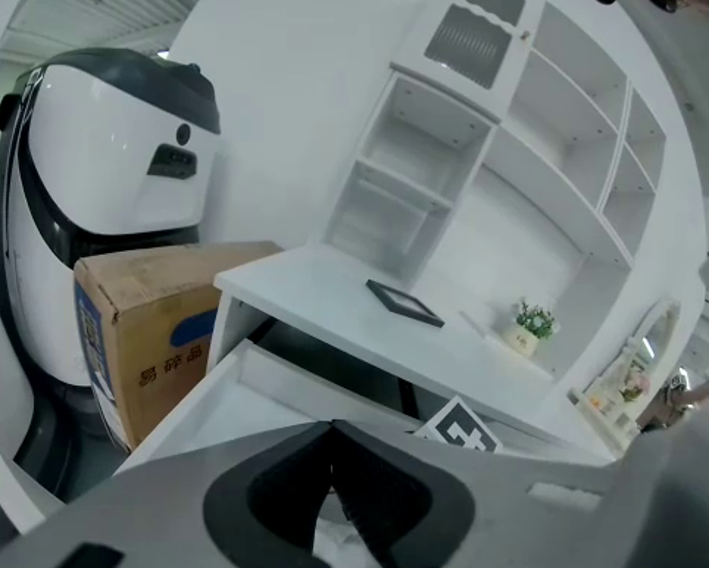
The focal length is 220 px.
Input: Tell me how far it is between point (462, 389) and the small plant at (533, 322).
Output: Approximately 62.9 cm.
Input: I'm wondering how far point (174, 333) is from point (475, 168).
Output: My estimate is 74.0 cm.
